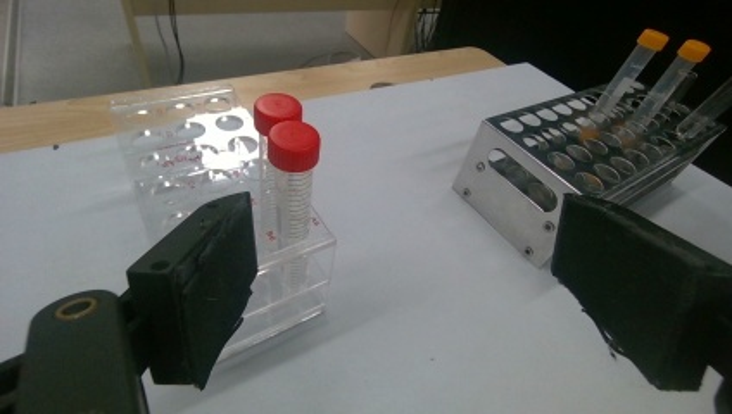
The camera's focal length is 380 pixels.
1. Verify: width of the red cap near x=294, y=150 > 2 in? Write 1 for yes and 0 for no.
0
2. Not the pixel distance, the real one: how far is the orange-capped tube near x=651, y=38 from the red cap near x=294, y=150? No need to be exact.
14 in
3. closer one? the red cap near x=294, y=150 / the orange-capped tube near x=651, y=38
the red cap
